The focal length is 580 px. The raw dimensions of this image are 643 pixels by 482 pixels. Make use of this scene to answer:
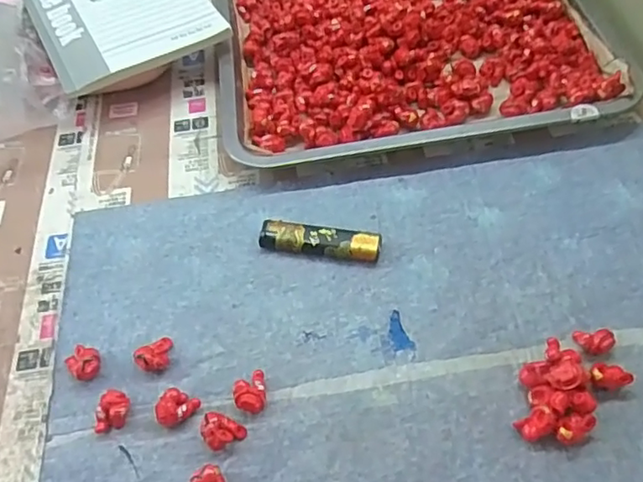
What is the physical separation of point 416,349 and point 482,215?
110mm

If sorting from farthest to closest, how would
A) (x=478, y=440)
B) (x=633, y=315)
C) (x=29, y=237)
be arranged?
1. (x=29, y=237)
2. (x=633, y=315)
3. (x=478, y=440)

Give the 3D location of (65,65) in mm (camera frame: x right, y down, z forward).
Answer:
(-201, -138, 461)

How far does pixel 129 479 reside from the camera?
0.317 metres

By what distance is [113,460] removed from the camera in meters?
0.324

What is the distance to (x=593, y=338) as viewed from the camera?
330 millimetres

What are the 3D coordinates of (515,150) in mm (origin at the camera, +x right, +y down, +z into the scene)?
(142, -66, 428)

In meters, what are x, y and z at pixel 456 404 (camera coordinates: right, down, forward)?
(0.075, 0.091, 0.327)

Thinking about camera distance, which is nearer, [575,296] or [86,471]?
[86,471]

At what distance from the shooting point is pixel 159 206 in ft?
1.388

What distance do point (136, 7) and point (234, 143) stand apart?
16.7 centimetres

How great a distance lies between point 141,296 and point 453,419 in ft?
0.686

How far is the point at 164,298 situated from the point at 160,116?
0.172m

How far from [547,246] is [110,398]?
0.285 metres

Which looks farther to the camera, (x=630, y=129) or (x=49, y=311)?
(x=630, y=129)

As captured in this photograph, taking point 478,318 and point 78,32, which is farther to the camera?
point 78,32

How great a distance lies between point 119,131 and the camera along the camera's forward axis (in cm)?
47.1

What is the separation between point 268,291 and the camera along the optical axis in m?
0.377

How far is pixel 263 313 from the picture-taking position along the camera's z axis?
14.51 inches

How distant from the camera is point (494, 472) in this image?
30.7 centimetres

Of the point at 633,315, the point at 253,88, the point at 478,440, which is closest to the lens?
the point at 478,440

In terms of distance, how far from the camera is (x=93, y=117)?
0.483m

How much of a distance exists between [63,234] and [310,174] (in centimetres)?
18.1
